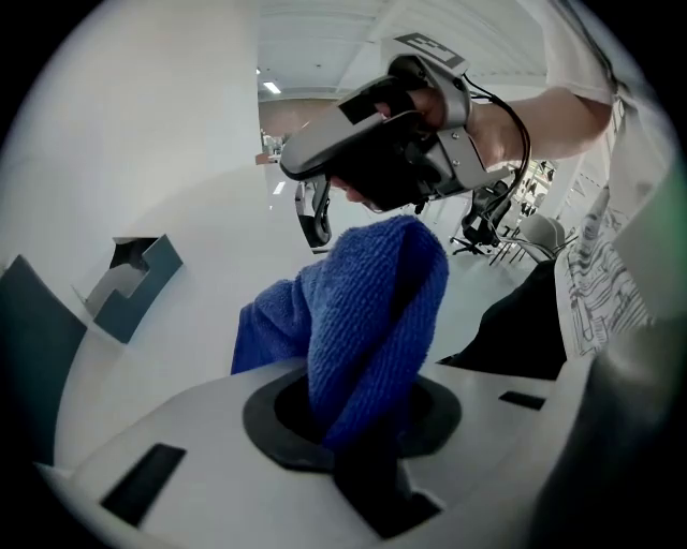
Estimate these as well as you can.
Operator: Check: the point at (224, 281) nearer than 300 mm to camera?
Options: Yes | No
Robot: Yes
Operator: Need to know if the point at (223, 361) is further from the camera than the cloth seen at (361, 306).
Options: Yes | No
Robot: Yes
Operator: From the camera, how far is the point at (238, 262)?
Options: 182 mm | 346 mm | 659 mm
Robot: 182 mm
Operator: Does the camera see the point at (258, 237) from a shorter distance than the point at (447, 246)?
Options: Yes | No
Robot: Yes
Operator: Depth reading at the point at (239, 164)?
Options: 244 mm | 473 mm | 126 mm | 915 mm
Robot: 915 mm
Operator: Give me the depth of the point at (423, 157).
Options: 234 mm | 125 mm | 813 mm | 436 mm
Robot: 125 mm
